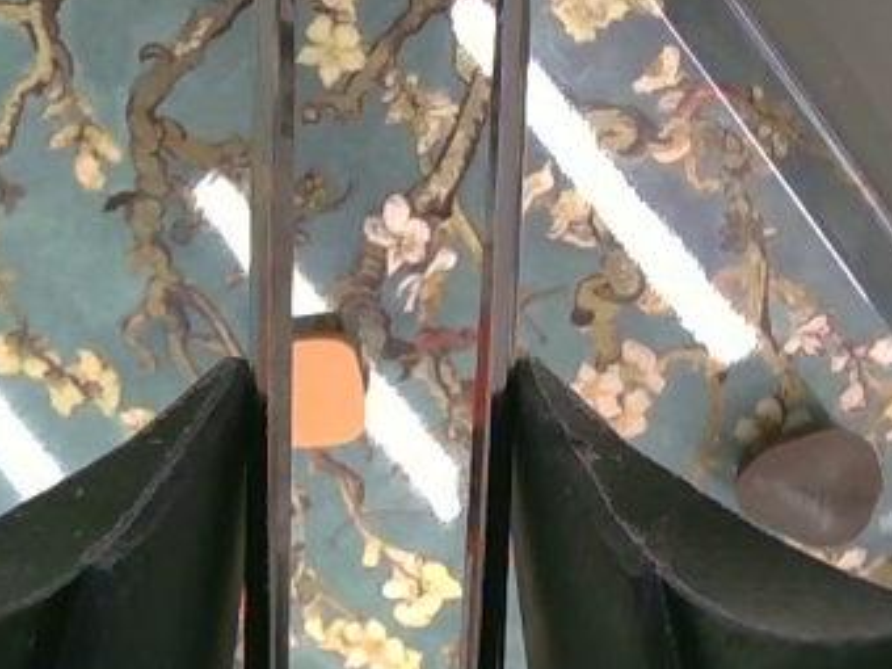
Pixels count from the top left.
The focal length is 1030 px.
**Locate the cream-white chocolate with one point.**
I can't see the cream-white chocolate here.

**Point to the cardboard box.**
I can't spot any cardboard box.

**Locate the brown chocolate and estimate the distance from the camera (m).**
(806, 486), 0.239 meters

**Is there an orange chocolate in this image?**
yes

